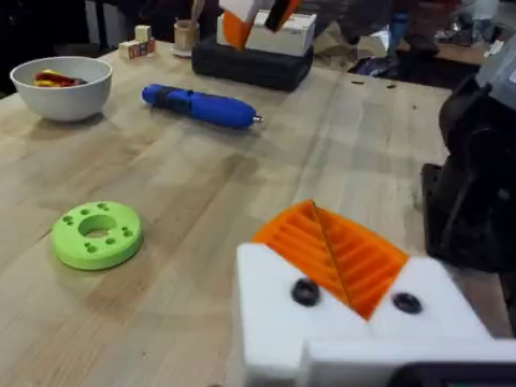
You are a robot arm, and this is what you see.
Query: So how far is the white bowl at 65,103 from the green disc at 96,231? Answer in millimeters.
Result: 254 millimeters.
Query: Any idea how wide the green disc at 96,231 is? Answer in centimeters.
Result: 8.3 centimeters.
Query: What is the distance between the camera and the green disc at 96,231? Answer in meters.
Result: 0.419 meters.
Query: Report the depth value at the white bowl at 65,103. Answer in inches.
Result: 22.7 inches.
